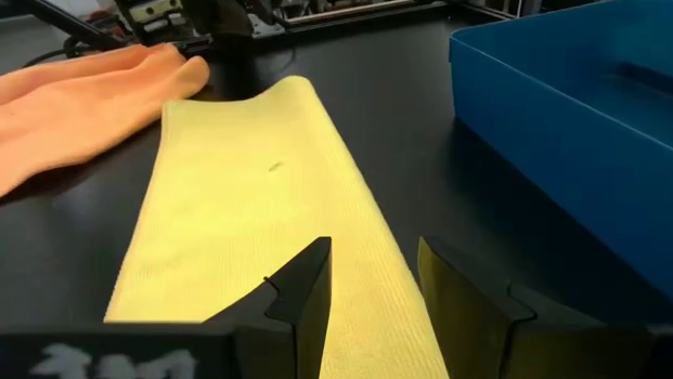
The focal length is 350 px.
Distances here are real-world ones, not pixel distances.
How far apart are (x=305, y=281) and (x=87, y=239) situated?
23.2cm

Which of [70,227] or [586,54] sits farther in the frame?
[586,54]

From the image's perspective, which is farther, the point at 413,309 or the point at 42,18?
the point at 42,18

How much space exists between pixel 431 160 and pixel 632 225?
131mm

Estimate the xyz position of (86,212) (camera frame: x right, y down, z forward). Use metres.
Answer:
(-0.187, 0.017, 0.262)

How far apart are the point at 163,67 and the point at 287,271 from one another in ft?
1.51

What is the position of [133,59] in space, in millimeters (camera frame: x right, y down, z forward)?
(-259, -167, 449)

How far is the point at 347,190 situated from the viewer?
0.788 ft

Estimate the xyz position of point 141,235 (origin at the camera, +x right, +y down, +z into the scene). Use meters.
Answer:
(-0.127, 0.030, 0.229)

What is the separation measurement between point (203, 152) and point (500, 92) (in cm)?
23.6

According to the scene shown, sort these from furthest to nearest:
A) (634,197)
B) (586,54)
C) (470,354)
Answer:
(586,54), (634,197), (470,354)

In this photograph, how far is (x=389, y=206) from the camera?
0.23m

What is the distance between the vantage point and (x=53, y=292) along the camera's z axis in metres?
0.20

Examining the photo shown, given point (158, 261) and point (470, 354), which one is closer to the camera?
point (470, 354)

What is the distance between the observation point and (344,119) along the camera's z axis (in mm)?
333

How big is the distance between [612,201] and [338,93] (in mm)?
272

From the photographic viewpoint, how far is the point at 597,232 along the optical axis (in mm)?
185

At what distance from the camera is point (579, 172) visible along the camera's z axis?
0.18 metres

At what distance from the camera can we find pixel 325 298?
3.48 inches

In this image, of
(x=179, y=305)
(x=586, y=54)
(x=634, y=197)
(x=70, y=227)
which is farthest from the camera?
(x=586, y=54)

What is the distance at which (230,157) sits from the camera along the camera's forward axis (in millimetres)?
295

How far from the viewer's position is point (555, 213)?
0.21 metres

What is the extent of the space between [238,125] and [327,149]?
0.355 feet
